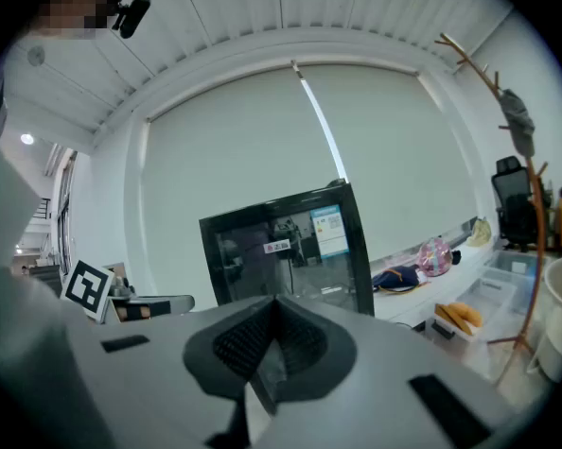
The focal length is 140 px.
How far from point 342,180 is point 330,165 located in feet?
2.437

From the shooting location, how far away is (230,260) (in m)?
0.321

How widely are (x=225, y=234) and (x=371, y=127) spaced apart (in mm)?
1360

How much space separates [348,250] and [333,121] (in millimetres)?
1122

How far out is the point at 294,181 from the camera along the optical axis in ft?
3.177

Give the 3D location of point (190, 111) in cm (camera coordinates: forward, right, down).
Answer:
(104.6, -89.4, -114.0)

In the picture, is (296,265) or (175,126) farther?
(175,126)

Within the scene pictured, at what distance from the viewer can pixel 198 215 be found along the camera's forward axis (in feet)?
3.261

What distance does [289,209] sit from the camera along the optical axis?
12.49 inches

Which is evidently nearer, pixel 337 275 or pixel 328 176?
pixel 337 275

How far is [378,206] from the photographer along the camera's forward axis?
0.921 m

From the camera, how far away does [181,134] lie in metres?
1.038

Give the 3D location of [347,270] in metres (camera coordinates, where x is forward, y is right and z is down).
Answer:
(0.311, 0.157, 0.109)

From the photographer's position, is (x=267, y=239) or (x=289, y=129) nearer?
(x=267, y=239)

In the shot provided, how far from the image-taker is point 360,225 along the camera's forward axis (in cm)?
30.9

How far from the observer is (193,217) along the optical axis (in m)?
0.995

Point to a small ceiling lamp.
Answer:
[27,139]

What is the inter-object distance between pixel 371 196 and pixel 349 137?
48.2 cm
